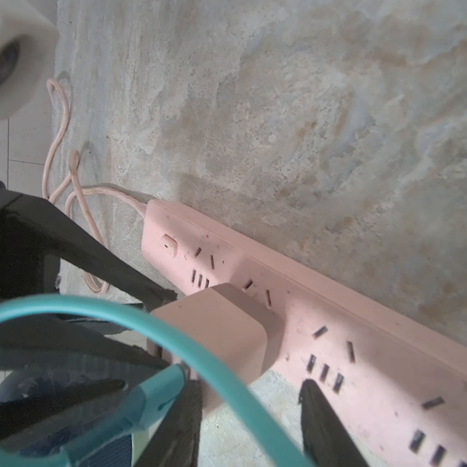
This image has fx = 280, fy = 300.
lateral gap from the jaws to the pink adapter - 6 cm to the right
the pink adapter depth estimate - 9 cm
